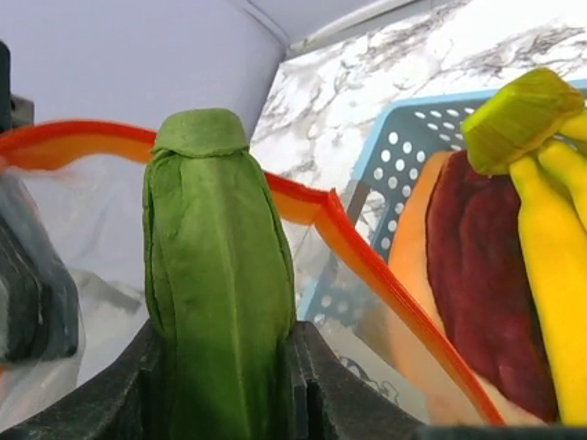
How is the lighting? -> The scene is brightly and fairly evenly lit.
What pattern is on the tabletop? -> Marbled
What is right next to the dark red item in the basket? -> The yellow bananas
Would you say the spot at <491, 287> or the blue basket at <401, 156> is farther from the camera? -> the blue basket
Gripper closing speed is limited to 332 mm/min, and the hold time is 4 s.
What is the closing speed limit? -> 332 mm/min
